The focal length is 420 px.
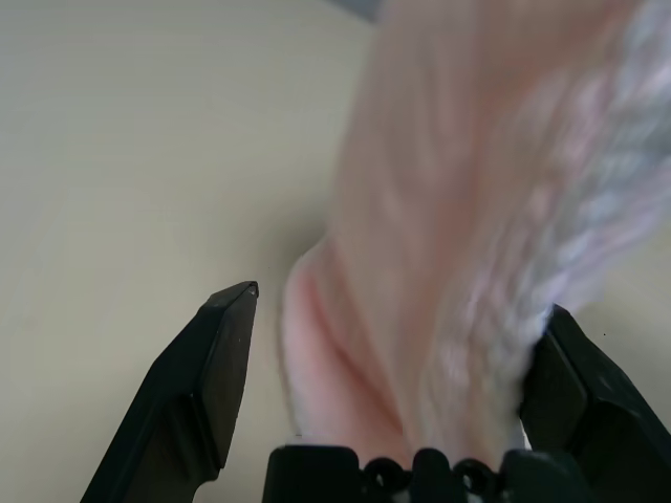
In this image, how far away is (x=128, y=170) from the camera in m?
0.32

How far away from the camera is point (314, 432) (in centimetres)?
21.0

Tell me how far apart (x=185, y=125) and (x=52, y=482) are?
0.31 metres

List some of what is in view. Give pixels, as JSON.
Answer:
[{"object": "hanging towel", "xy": [473, 209]}]

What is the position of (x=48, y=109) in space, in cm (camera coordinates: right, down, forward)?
(-25.0, -12.9, 35.6)

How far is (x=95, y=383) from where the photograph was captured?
0.20 meters

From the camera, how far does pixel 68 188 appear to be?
295 millimetres

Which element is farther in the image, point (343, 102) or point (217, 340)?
point (343, 102)

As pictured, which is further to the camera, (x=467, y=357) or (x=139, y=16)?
(x=139, y=16)

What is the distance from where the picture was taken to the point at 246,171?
1.189ft

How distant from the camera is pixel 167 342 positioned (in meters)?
0.23

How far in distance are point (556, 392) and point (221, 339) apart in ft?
0.23

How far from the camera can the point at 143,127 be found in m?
0.37

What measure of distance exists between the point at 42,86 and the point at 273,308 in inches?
12.68

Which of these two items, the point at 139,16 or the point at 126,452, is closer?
the point at 126,452

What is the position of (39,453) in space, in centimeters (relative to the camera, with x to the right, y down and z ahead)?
(-12.8, 8.5, 17.8)

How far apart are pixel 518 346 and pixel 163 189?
294 mm

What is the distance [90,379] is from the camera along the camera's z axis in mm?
205
